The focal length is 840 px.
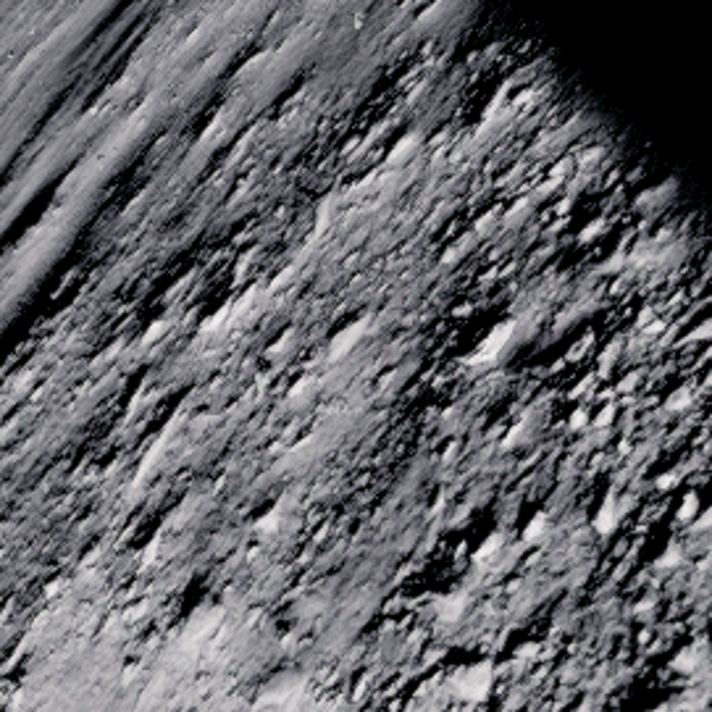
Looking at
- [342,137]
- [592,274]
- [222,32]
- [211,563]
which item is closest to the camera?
[592,274]

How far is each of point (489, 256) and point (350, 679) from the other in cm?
64

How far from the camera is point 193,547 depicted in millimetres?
1493

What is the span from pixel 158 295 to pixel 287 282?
615mm

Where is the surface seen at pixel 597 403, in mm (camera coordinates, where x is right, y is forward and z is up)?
(292, 965, -57)

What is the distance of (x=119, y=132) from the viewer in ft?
11.8

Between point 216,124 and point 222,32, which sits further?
point 222,32

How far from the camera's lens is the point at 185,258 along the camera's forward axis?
2.28 meters

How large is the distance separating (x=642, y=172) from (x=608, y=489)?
0.48 metres

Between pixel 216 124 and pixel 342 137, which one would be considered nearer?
pixel 342 137

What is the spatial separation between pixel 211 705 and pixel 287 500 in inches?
11.9

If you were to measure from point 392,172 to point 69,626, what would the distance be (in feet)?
3.40

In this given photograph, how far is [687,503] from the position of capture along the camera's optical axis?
2.64ft

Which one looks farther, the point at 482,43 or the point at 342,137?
the point at 342,137

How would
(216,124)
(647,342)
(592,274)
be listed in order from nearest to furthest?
1. (647,342)
2. (592,274)
3. (216,124)

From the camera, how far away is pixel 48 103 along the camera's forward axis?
17.0 ft

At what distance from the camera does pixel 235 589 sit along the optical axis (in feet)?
4.38

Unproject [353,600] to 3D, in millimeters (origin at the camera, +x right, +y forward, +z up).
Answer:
(7, 1117, -319)

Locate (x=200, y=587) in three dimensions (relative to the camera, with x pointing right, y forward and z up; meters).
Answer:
(-0.23, 1.41, -0.37)

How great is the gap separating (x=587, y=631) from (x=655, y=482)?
17 centimetres

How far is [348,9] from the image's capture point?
7.93 feet

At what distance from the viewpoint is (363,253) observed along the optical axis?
5.23 ft

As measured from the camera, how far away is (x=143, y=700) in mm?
1373
